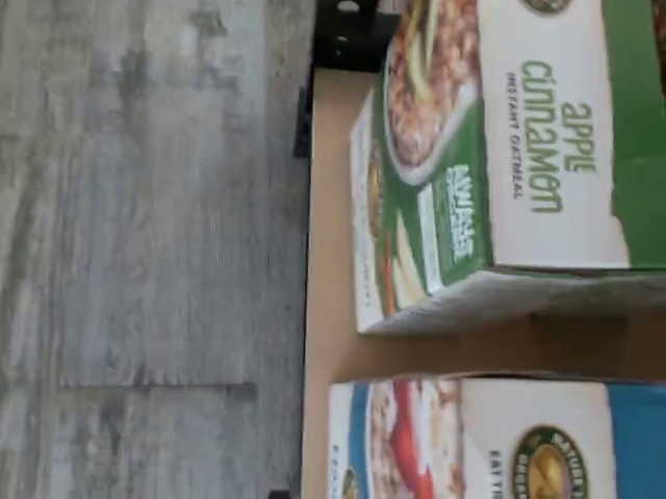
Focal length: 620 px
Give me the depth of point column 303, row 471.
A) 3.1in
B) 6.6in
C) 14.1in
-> C) 14.1in
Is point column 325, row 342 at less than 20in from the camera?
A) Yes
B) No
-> A) Yes
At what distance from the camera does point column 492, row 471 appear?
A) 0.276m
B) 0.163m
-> B) 0.163m
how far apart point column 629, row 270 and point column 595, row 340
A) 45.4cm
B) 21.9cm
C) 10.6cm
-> B) 21.9cm
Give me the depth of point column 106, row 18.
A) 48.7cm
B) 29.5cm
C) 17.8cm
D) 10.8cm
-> A) 48.7cm
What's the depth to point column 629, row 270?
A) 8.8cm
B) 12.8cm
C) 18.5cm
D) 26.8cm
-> C) 18.5cm
